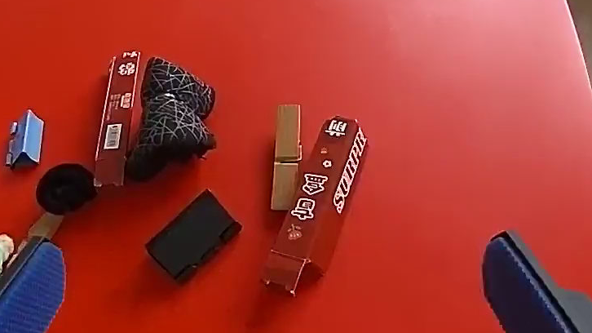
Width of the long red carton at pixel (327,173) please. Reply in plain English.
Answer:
A gripper closing on the long red carton at pixel (327,173) needs an opening of about 0.025 metres.
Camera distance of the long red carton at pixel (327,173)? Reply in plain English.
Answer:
From where the picture was taken, the long red carton at pixel (327,173) is about 0.233 metres away.
